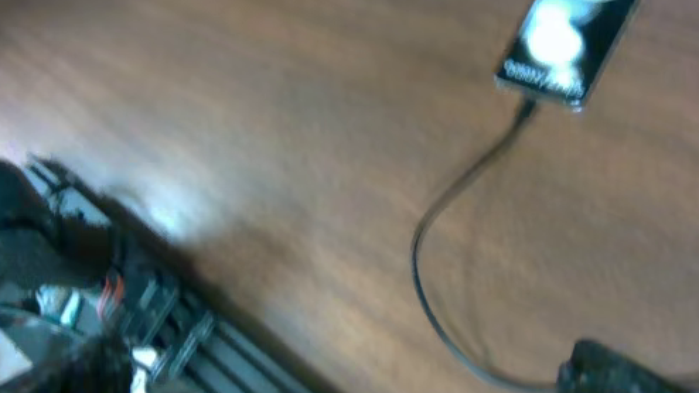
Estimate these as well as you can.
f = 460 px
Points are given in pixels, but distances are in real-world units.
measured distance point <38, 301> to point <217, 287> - 17 cm
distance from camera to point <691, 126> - 30 cm
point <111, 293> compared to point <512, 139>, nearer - point <512, 139>
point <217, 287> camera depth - 41 cm
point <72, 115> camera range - 56 cm
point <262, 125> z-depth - 44 cm
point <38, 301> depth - 42 cm
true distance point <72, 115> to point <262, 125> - 28 cm
